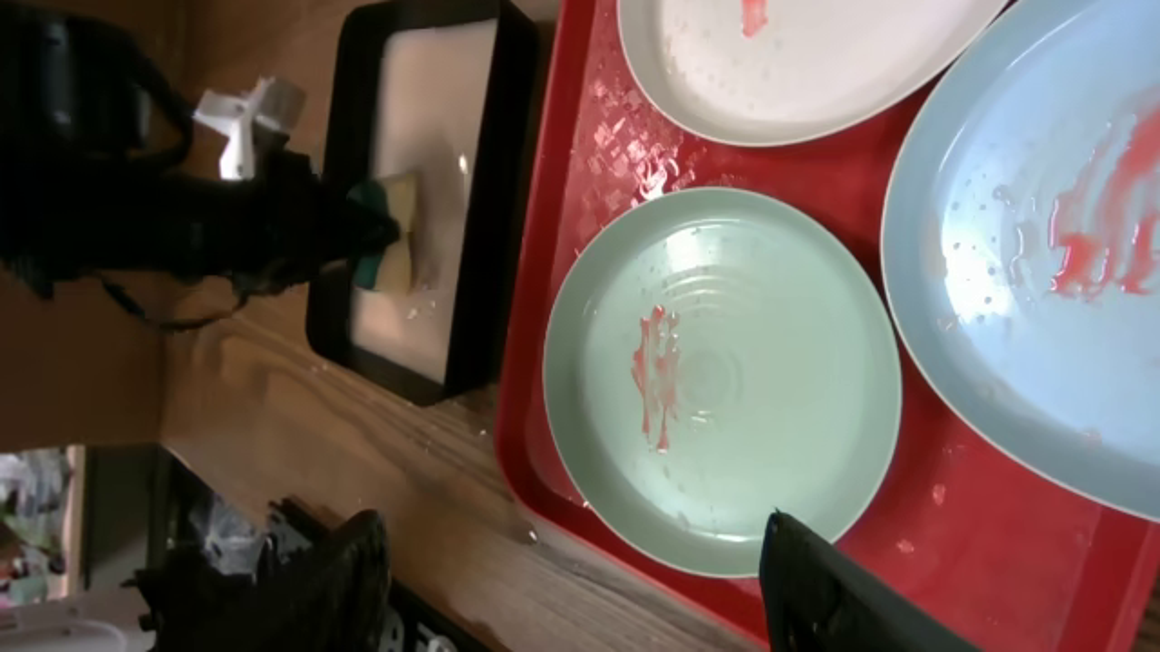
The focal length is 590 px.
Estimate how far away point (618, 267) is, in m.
0.329
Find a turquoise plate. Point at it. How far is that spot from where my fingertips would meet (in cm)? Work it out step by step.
Where the fingertips would meet: pixel (573, 539), depth ≈ 9.5 cm
Turquoise plate: pixel (727, 379), depth ≈ 29.0 cm
Forward = object depth − fingertip depth = 29.0 − 9.5 = 19.5 cm
Right of the fingertips ≈ 7.6 cm
Down from the fingertips ≈ -0.7 cm
Straight-line distance = √(forward² + right² + down²) = √(19.5² + 7.6² + (-0.7)²) = 20.9 cm
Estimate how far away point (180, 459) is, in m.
0.762
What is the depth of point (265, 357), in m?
0.610
